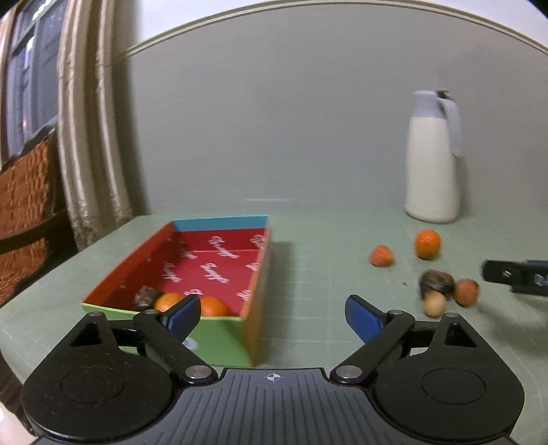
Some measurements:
**Question:** Estimate the true distance between the surface at (366, 190) and the surface at (372, 186). A rough figure will do. Write numbers in words.
**Answer:** two centimetres

**Question:** Checking: how far is the surface at (242, 267) from the surface at (109, 155)? A rough figure will do. Write numbers in words.
**Answer:** fifty-eight centimetres

**Question:** Estimate, in the real 3D scene, the distance from the surface at (356, 258) to the surface at (332, 104). A rough figure will do. Write numbers in words.
**Answer:** thirty-eight centimetres

**Question:** The surface at (366, 190) — depth? A rough figure will do. Write numbers in words.
**Answer:** fifty-eight centimetres

**Question:** Depth reading at the surface at (332, 104)? A rough figure will do. Write numbers in words.
**Answer:** fifty-three centimetres

**Question:** In terms of distance to the camera, which is greater: the surface at (372, 186) or the surface at (356, 258)?
**Answer:** the surface at (372, 186)

